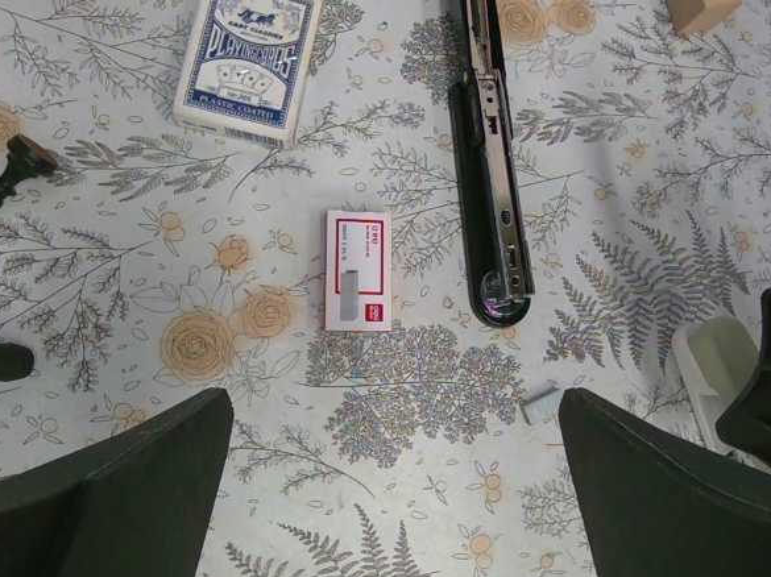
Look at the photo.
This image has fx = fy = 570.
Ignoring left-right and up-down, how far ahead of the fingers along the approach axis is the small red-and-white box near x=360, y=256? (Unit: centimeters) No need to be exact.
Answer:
15
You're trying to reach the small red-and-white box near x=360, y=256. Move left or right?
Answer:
left
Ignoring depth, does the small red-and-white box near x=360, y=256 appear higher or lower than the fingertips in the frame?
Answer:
higher
